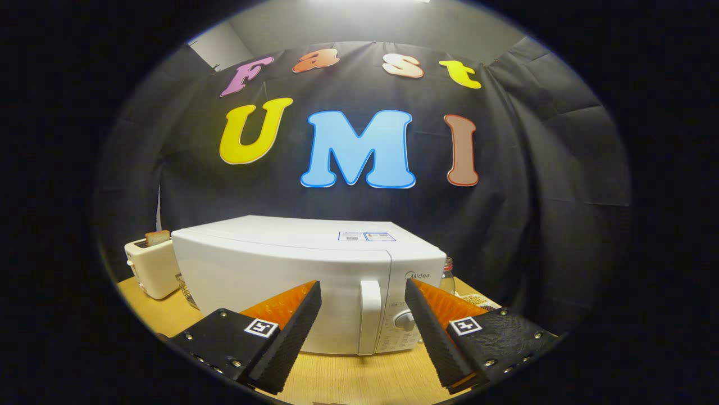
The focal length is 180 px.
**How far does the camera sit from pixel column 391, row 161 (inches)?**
Approximately 20.9 inches

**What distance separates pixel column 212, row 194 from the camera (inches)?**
Approximately 20.5 inches

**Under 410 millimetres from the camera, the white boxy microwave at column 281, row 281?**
Yes

